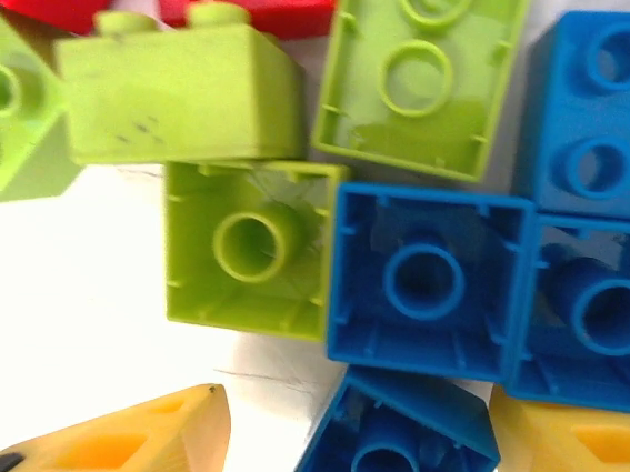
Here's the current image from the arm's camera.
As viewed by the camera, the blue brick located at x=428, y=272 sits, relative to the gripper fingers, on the right.
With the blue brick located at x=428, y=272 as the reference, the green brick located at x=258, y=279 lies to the left in the picture.
